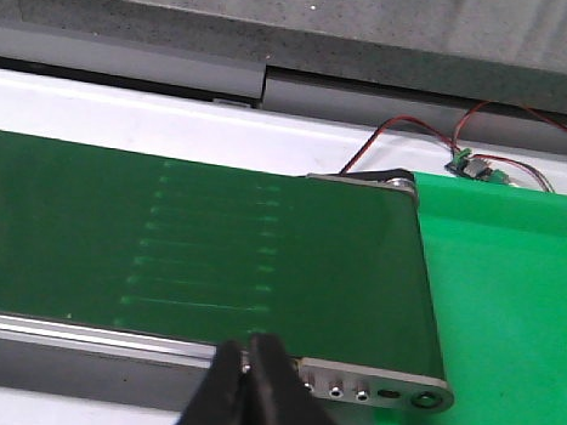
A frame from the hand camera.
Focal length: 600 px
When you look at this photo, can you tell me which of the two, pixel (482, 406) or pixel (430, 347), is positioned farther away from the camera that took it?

pixel (482, 406)

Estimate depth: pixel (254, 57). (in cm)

The camera is 53.9 cm from pixel (254, 57).

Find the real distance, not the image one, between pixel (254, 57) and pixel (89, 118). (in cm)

It comes to 15.9 cm.

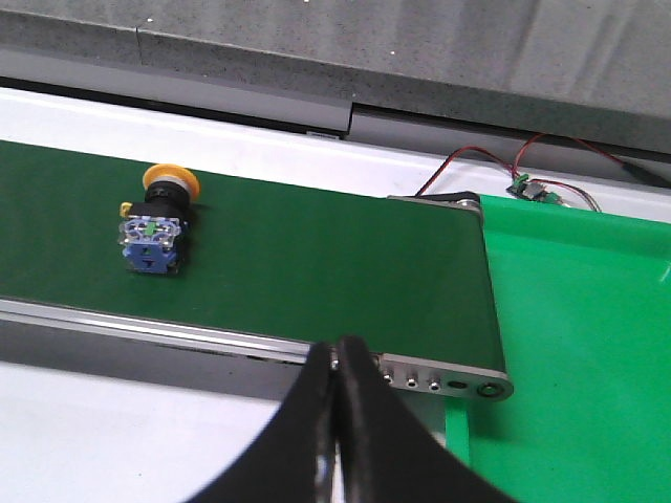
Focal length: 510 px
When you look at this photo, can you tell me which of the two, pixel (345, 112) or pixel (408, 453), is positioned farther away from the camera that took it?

pixel (345, 112)

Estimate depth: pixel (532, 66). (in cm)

The camera is 56.8 cm from pixel (532, 66).

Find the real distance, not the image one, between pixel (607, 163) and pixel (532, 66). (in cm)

It comes to 13.7 cm.

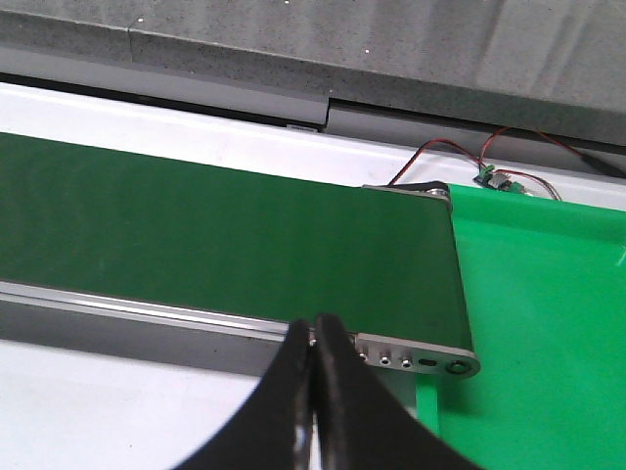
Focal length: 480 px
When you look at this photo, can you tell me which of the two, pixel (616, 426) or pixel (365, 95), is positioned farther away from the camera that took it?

pixel (365, 95)

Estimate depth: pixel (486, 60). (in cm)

The camera is 57.3 cm from pixel (486, 60).

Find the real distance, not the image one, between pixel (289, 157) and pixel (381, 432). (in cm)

It comes to 49.0 cm.

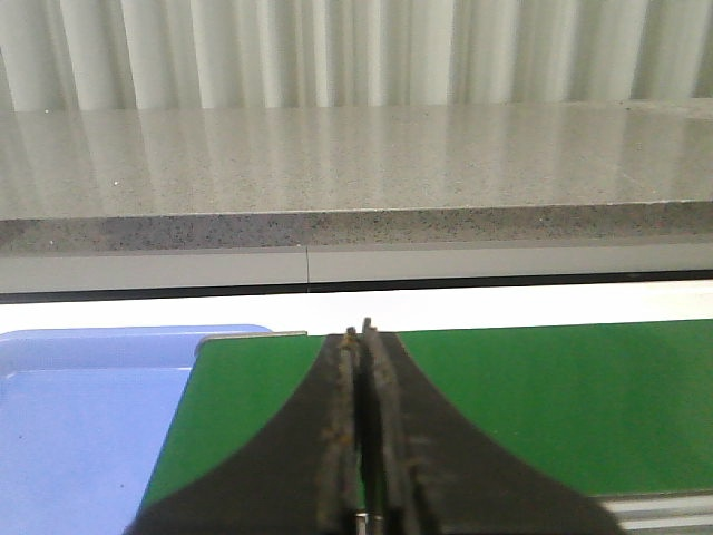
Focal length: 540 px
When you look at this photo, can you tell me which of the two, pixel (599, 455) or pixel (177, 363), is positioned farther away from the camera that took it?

pixel (177, 363)

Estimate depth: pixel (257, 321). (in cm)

The camera is 54.5 cm from pixel (257, 321).

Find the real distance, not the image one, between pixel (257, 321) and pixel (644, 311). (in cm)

It comes to 38.1 cm.

